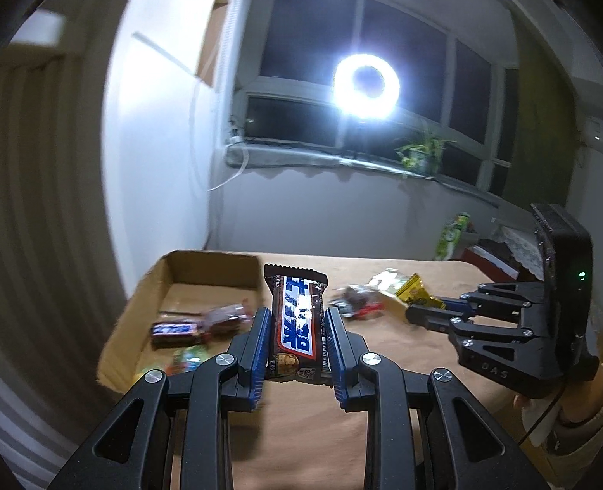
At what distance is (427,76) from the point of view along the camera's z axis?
54.19 inches

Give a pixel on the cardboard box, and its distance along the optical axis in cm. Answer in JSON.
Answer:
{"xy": [147, 290], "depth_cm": 28.2}

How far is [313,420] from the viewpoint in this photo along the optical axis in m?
0.20

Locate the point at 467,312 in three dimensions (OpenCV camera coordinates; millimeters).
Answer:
(141, 56, 159)

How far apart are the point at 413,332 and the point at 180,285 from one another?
40.1cm

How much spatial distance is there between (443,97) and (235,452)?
7.628 feet

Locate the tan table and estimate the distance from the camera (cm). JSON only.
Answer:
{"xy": [303, 421], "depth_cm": 20.0}

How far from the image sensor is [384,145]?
159.1 cm

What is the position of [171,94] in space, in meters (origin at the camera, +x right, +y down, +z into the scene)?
(-0.221, -0.261, 0.304)

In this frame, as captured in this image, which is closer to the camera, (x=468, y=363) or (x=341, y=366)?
(x=341, y=366)

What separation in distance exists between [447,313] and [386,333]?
0.21 m

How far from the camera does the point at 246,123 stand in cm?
142.0

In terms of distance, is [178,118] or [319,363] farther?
[178,118]

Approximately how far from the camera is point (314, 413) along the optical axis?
0.21m

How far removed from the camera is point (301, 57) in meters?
1.24

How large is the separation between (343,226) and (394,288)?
1.937 ft

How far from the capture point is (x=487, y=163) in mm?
1765

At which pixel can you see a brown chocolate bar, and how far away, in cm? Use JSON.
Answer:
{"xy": [297, 325], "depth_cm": 10.9}

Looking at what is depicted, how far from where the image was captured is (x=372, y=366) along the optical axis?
2.79 inches

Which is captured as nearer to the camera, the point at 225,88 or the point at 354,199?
the point at 225,88
